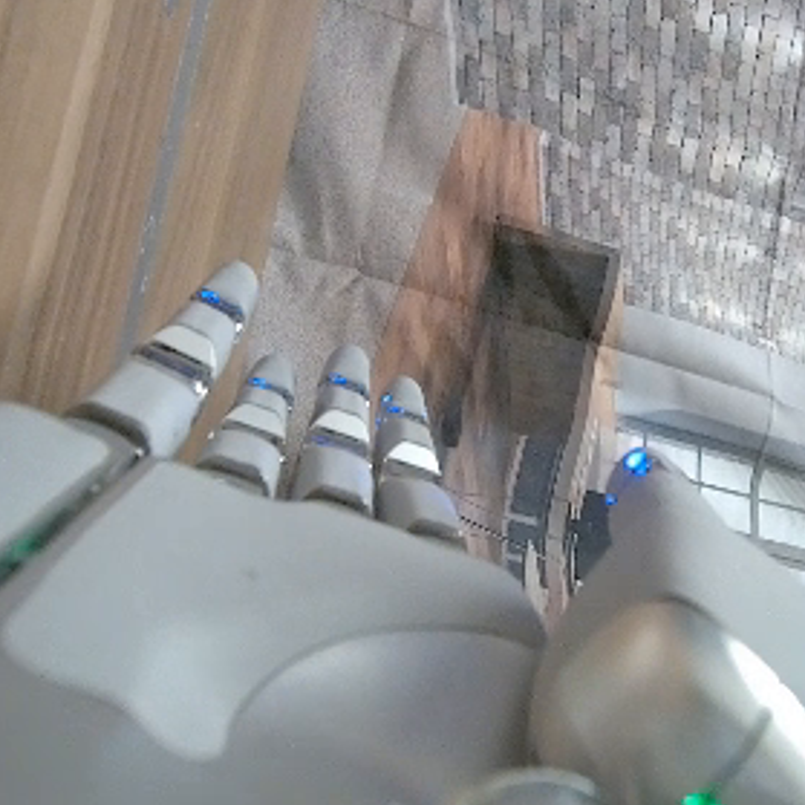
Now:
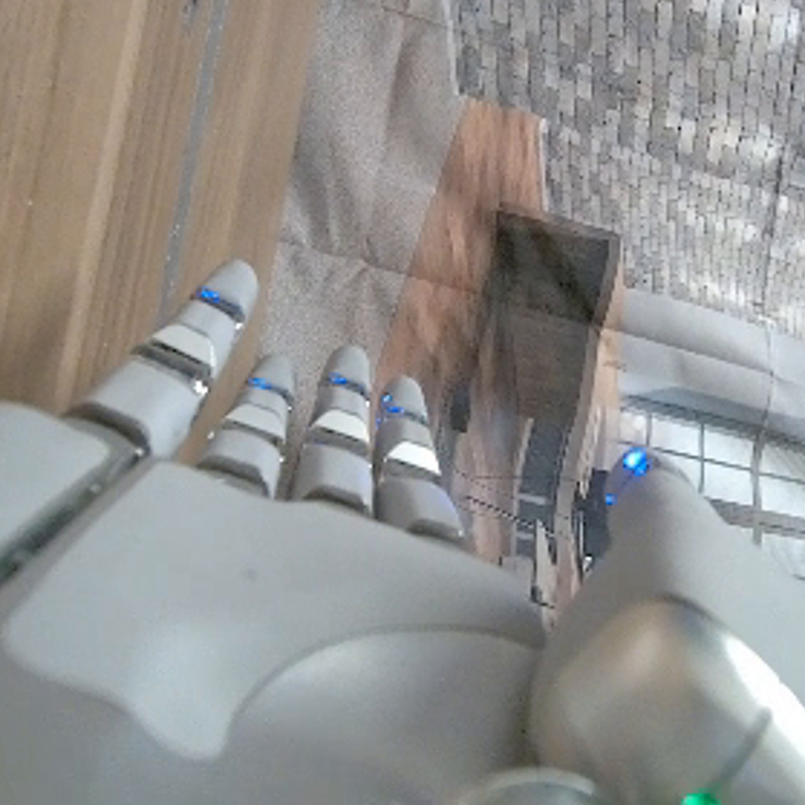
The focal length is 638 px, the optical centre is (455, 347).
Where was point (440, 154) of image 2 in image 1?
[438, 163]
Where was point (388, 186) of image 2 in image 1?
[384, 194]
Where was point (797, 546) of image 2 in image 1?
[795, 576]
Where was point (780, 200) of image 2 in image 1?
[783, 222]
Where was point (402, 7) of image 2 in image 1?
[403, 15]
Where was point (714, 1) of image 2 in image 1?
[717, 21]
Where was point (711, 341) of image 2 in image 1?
[710, 363]
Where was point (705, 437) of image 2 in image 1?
[703, 461]
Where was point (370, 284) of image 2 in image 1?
[363, 293]
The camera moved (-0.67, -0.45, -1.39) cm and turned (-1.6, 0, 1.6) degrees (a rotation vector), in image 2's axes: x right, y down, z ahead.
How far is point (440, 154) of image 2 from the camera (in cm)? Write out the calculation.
Match in image 1: (438, 163)
Lens distortion: small, but non-square pixels can throw off triangulation
Estimated depth: about 59.5 cm
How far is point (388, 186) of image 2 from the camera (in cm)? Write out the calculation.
Match in image 1: (384, 194)
Lens distortion: small, but non-square pixels can throw off triangulation
Estimated depth: about 58.6 cm
